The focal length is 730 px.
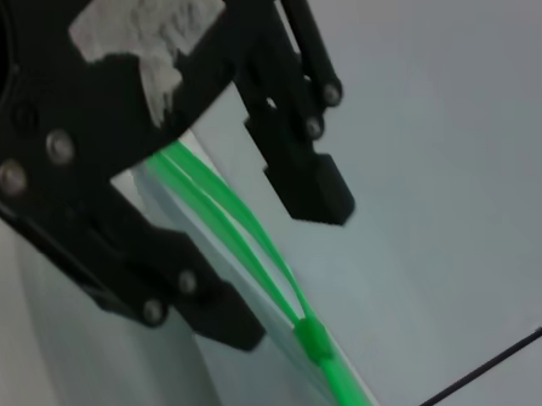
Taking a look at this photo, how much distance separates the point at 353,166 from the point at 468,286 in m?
0.099

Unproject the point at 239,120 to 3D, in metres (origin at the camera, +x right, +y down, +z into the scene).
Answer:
(-0.021, -0.056, 0.499)

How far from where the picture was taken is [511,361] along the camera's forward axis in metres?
0.404

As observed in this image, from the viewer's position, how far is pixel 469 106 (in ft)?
1.350

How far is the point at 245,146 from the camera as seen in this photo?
496mm

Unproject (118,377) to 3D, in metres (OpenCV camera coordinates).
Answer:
(-0.069, 0.079, 0.325)

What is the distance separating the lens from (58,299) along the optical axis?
1.088ft

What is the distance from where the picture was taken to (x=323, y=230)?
1.530 ft

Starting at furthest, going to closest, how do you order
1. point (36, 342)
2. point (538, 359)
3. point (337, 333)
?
point (337, 333), point (538, 359), point (36, 342)

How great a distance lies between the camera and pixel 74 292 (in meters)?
0.340

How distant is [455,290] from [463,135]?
0.087 metres

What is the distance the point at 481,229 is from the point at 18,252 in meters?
0.244

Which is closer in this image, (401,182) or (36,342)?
(36,342)

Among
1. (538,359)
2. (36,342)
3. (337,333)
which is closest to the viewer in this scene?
(36,342)

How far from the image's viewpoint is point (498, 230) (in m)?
0.405

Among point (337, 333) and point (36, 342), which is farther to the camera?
point (337, 333)

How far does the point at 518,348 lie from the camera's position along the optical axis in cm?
40.1

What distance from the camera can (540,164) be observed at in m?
0.392

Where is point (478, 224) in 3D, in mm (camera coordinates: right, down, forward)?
(114, 12, 411)

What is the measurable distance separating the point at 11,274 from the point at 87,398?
66mm

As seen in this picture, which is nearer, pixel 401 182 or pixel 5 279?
pixel 5 279

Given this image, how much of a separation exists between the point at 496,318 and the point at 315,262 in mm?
116

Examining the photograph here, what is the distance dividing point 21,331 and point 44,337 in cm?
1.1
